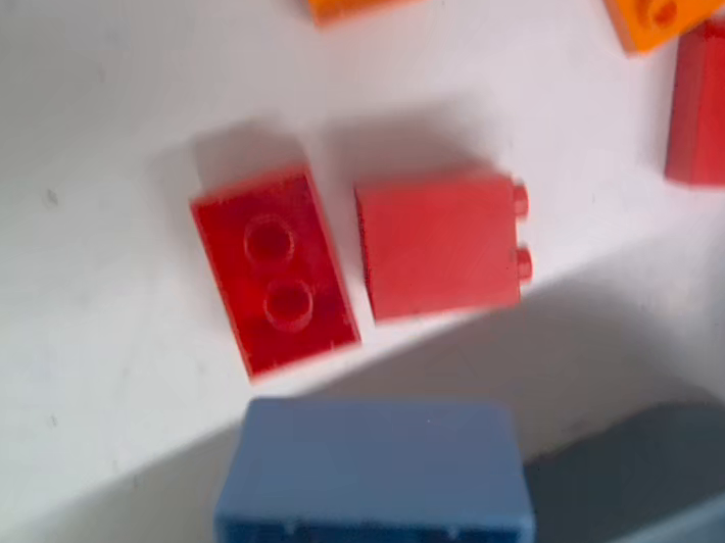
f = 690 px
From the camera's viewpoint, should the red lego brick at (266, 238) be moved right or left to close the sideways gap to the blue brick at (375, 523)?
right
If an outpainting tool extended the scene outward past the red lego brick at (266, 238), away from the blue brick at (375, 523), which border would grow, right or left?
left
